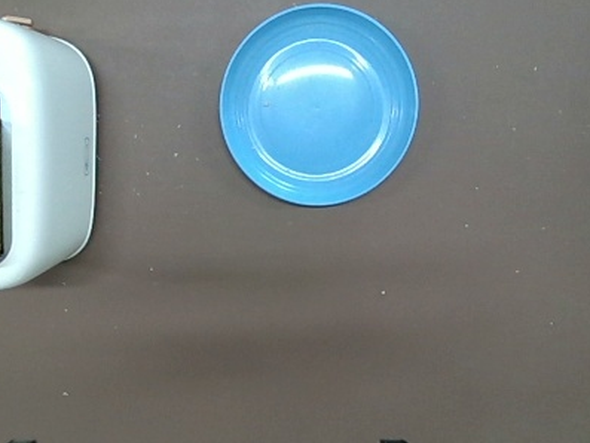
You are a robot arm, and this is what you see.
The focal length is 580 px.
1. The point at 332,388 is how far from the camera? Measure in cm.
66.1 centimetres
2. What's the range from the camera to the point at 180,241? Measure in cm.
62.3 centimetres
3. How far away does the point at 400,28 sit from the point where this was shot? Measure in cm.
60.2 centimetres
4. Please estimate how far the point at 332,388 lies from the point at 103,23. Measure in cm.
47.0 centimetres
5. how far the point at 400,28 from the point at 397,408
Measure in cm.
41.8 centimetres
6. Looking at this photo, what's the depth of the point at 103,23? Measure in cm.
58.1 centimetres
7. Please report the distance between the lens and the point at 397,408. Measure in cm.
67.0 centimetres
